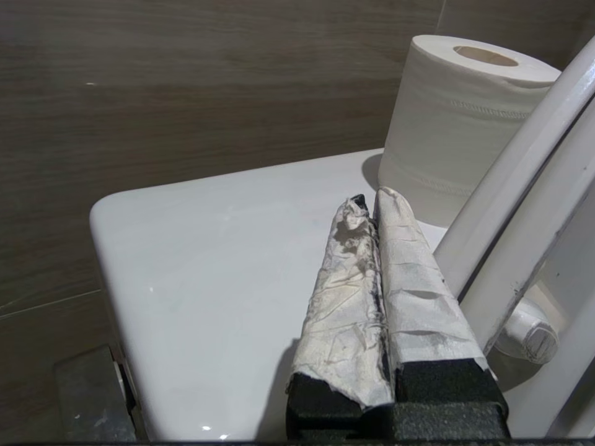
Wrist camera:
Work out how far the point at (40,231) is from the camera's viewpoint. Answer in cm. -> 35cm.
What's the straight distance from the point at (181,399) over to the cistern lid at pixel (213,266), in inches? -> 3in.
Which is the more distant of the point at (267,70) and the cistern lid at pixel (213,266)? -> The point at (267,70).
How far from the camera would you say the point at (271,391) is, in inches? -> 6in.
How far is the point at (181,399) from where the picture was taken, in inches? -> 6in.
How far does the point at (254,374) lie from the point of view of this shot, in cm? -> 16cm.
